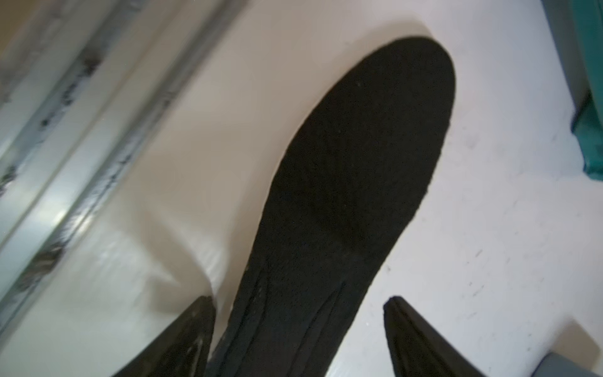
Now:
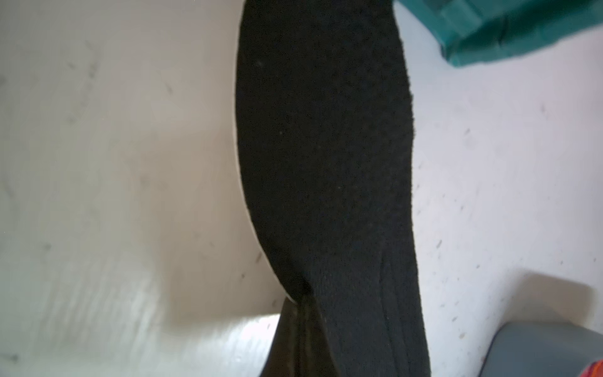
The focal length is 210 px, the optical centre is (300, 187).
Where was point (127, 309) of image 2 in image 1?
[426, 262]
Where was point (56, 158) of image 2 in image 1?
[445, 180]
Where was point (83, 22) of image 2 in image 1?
[478, 126]
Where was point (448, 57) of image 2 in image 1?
[589, 173]
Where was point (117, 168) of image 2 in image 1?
[457, 191]
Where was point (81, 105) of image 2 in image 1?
[461, 160]
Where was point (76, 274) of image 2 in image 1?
[423, 236]
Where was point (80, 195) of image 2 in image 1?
[442, 199]
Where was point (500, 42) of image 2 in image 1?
out of view
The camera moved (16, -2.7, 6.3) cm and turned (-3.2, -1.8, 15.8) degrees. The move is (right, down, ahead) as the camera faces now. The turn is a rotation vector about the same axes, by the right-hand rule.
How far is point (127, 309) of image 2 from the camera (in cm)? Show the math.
Same point in image 1: (426, 262)
Lens distortion: small, but non-square pixels can throw off triangulation
Depth ≈ 7.6 cm
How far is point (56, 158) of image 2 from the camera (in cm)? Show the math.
Same point in image 1: (445, 180)
Lens distortion: small
With the camera's turn undone = (445, 180) rotated by (3.2, 1.8, -15.8) degrees = (447, 127)
Shift in x = 447 - 56 = 391 px
Pixels from centre = 447 - 300 = 147 px
Depth = (focal length · move right - pixels from centre · move ahead) / shift = (210 · 16 - 147 · 6.3) / 391 = (3360 - 926.1) / 391 = 2433.9 / 391 = 6.2 cm
